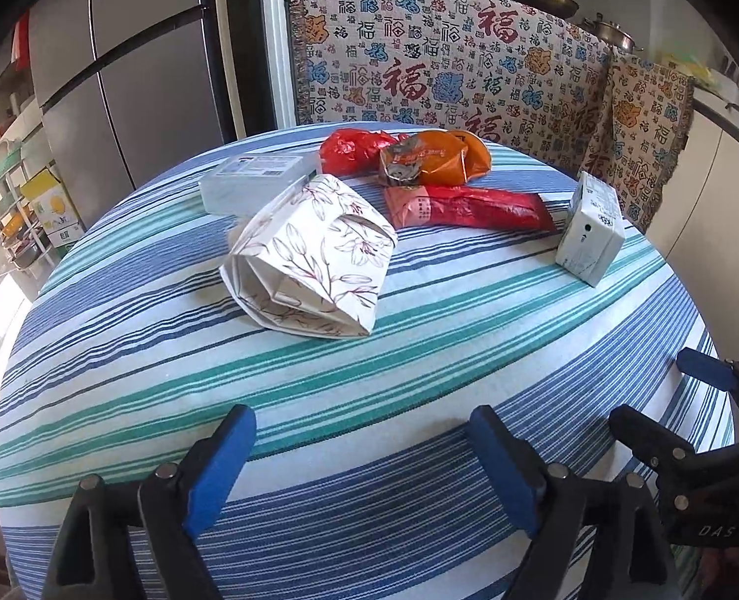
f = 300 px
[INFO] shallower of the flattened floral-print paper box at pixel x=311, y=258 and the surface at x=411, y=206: flattened floral-print paper box at pixel x=311, y=258
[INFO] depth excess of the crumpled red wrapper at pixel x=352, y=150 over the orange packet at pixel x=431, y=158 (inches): 1.3
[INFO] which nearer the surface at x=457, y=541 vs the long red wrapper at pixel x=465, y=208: surface at x=457, y=541
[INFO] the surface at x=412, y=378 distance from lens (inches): 5.1
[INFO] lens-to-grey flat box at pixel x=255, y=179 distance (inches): 7.6
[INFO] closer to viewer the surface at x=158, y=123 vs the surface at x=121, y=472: surface at x=121, y=472
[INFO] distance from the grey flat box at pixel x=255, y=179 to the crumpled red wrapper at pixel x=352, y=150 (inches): 3.5
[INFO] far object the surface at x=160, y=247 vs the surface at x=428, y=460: surface at x=160, y=247
